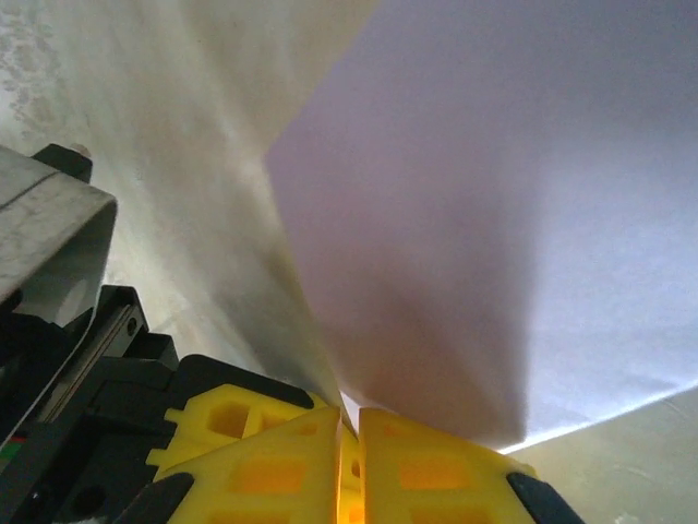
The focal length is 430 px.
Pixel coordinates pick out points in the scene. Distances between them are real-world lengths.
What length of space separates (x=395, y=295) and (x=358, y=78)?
4.5 centimetres

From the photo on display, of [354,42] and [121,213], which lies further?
[121,213]

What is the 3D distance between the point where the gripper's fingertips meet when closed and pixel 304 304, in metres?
0.040

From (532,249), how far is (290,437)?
0.052 metres

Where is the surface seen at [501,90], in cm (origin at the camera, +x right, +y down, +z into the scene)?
(2.2, -2.6, 6.3)

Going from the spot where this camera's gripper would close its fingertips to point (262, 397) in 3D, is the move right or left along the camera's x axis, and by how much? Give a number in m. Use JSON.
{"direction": "left", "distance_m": 0.025}

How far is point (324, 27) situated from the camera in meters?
0.083

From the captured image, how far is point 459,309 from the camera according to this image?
8.3 cm

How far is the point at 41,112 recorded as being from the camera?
28.2cm

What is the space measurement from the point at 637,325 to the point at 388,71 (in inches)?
2.25

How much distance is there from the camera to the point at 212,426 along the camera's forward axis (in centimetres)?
10.8

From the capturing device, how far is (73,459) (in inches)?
3.79

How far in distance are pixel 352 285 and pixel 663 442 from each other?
0.213ft

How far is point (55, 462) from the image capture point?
0.301ft

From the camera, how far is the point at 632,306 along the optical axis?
0.060 m

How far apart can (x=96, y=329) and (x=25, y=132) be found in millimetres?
318

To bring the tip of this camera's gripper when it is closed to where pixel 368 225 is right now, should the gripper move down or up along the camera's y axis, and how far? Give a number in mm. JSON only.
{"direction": "up", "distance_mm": 44}

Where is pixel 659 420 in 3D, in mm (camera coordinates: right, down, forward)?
(46, 23, 62)

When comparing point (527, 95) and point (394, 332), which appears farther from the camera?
point (394, 332)

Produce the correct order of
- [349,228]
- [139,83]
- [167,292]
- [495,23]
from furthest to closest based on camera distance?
[167,292]
[139,83]
[349,228]
[495,23]

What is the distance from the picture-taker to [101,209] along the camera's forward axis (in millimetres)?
75

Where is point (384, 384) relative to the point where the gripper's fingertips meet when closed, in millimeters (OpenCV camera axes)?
(8, -6, 14)

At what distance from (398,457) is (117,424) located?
2.84 inches

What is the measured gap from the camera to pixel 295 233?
11.4 cm

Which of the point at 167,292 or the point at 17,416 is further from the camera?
the point at 167,292

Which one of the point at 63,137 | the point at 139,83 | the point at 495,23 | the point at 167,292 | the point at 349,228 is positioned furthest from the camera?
the point at 63,137

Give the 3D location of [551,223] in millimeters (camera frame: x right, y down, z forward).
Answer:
(30, -7, 64)
